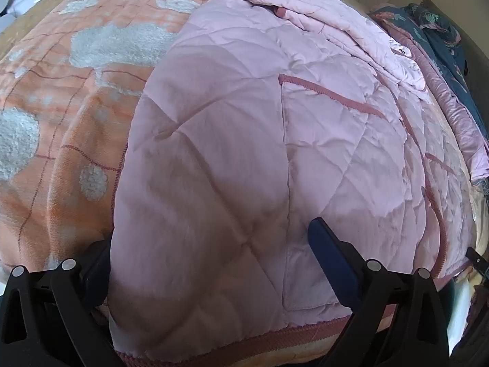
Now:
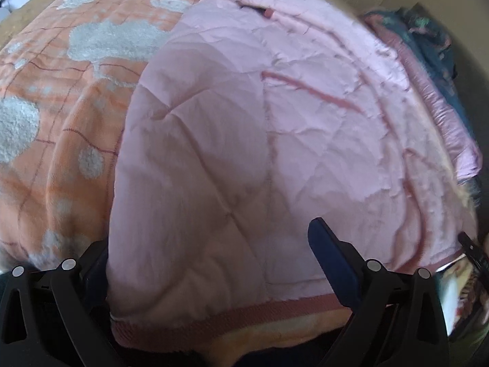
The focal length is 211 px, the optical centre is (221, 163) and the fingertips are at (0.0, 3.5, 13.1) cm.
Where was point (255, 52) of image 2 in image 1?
[270, 54]
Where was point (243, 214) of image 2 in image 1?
[260, 242]
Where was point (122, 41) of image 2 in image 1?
[127, 46]
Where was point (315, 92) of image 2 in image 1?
[335, 97]
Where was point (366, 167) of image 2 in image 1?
[389, 179]
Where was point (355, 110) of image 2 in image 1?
[377, 115]
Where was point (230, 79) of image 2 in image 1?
[244, 86]
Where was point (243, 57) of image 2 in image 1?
[258, 60]
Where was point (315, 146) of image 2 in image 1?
[338, 158]
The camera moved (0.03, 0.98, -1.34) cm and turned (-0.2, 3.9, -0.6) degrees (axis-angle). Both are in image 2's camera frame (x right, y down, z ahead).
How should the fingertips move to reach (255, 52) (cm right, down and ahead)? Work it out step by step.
In image 1: (270, 54)
Lens distortion: too large to triangulate
Estimated depth: about 18.0 cm
Right of the camera: about 3.2 cm
Down from the camera: about -10.6 cm
Offset = (right, down, depth) - fingertips = (3.2, -10.6, 18.0) - (0.0, 3.5, 13.1) = (3.2, -14.1, 4.9) cm
Would the fingertips close on that exact spot? no
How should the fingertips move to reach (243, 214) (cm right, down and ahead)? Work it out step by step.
In image 1: (260, 242)
Lens distortion: small
With the camera's turn undone = (260, 242) rotated by (0.2, -3.9, 0.6) degrees = (244, 241)
Disparity in y = 241 - 214 = 27 px
Pixels from centre = 241 - 163 = 78 px
Depth = (focal length * move down - pixels from centre * move ahead) / disparity = (211 * 0.98 - 78 * (-1.34)) / 27 = (206.78 - (-104.52)) / 27 = 311.3 / 27 = 11.5 cm
Right of the camera = (x - centre x) * depth / focal length = (243 - 221) * 11.5 / 211 = 1.2 cm
Down from the camera = (y - centre y) * depth / focal length = (214 - 163) * 11.5 / 211 = 2.8 cm
Offset = (right, down, depth) - fingertips = (1.2, 2.8, 11.5) - (0.0, 3.5, 13.1) = (1.2, -0.7, -1.6) cm
Would the fingertips close on that exact spot? yes
